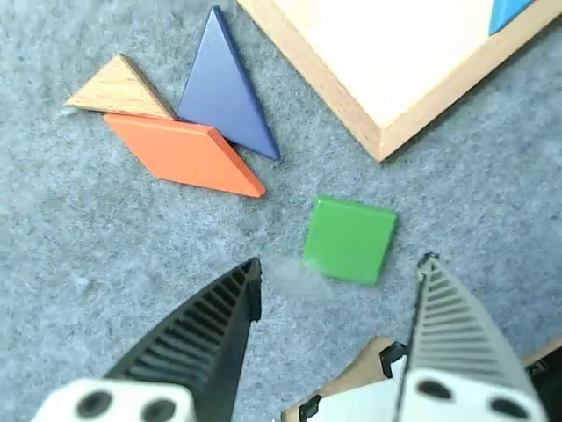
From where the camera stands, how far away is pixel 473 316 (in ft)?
0.306

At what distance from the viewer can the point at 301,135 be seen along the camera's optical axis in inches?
6.69

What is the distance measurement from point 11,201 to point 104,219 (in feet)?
0.149

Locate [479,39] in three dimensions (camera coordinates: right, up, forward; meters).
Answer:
(0.075, 0.065, 0.151)

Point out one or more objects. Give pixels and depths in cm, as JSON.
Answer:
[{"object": "orange parallelogram", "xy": [184, 154], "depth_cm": 16.3}, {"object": "bare-wood triangle", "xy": [123, 88], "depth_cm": 16.4}, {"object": "dark blue triangle", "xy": [225, 88], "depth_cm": 16.0}]

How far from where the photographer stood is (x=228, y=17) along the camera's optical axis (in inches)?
6.33

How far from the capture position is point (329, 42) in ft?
0.517

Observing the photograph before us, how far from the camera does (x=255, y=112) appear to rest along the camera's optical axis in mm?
161

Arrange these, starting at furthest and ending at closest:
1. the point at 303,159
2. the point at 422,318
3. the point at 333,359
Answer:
the point at 333,359
the point at 303,159
the point at 422,318

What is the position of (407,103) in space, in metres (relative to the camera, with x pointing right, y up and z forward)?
(0.051, 0.043, 0.160)

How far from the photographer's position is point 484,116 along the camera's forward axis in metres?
0.161

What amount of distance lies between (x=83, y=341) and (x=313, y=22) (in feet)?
0.617

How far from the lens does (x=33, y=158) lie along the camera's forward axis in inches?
7.17

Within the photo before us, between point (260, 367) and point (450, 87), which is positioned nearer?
point (450, 87)

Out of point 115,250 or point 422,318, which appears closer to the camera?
point 422,318

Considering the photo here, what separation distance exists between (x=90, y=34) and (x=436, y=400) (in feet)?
0.593

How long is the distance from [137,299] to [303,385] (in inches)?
3.67

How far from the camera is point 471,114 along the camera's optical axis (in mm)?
162
